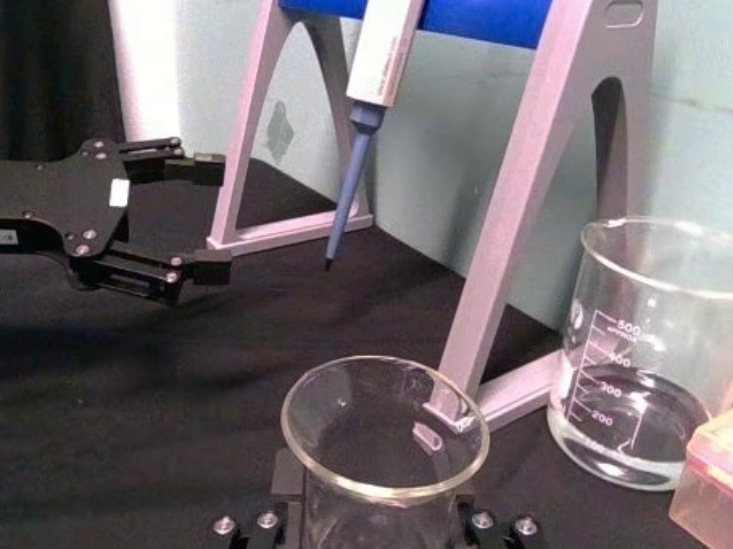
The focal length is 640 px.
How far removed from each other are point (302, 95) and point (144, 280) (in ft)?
1.505

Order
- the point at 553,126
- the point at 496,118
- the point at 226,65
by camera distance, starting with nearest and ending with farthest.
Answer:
the point at 553,126 → the point at 496,118 → the point at 226,65

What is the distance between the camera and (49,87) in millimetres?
913

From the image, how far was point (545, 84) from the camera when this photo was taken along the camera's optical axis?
0.289m

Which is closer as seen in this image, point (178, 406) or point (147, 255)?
point (147, 255)

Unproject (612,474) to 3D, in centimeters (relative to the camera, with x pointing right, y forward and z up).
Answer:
(12.5, 32.7, -10.2)

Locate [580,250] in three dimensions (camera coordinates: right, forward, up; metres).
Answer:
(0.145, 0.437, 0.016)

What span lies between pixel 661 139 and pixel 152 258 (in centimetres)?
29.2

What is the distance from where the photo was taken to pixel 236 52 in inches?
32.10

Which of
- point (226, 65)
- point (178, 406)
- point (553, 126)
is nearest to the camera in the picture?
point (553, 126)

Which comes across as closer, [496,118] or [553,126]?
[553,126]

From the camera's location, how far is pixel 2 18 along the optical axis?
833 millimetres

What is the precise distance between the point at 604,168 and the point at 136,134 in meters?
0.869

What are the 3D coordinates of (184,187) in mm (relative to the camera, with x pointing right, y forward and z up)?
(-200, 688, 96)

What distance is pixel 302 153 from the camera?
73.0 cm

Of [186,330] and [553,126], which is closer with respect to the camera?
[553,126]

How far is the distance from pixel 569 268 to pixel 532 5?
0.659ft

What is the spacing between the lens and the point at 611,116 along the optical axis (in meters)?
0.327

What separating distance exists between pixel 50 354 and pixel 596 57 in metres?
0.356

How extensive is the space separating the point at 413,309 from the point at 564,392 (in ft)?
0.535

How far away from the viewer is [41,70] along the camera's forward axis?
0.895 meters

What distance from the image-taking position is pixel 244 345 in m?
0.422

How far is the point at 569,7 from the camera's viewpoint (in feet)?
0.910
